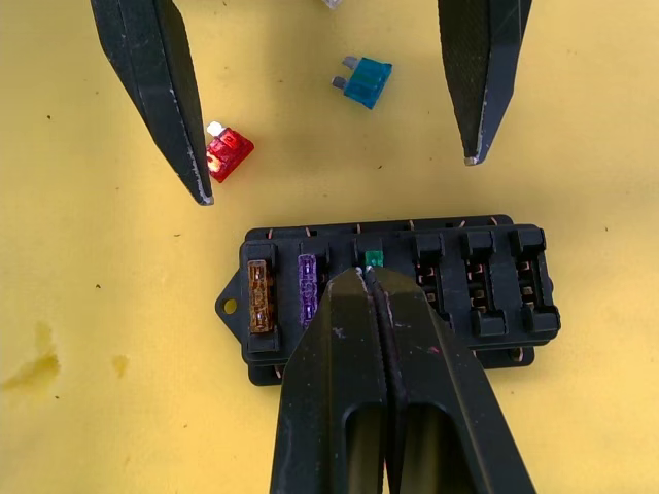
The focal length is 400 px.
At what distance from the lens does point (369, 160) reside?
0.155 metres

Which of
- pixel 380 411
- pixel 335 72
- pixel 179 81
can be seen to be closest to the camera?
pixel 380 411

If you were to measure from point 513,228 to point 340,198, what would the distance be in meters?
0.061

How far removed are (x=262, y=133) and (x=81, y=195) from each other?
0.069 metres

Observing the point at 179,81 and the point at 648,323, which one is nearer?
the point at 179,81

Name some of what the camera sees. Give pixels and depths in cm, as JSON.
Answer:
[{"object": "red fuse", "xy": [229, 153], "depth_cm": 14.4}, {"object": "fuse box", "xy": [446, 276], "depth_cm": 12.6}]

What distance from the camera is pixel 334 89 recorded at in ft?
0.518

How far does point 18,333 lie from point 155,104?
10.0 centimetres

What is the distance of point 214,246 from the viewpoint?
0.143m

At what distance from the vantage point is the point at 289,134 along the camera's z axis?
0.503 feet

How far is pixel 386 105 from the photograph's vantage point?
15.8 cm

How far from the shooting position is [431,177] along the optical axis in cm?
15.5

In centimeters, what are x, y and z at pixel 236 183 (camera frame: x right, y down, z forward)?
(-3.4, -2.3, 14.8)

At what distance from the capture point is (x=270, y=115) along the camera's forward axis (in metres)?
0.154

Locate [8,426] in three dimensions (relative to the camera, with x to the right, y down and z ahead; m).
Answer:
(-0.103, 0.058, 0.127)

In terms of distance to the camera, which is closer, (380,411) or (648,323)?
(380,411)

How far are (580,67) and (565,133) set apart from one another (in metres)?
0.032

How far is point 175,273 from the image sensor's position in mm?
140
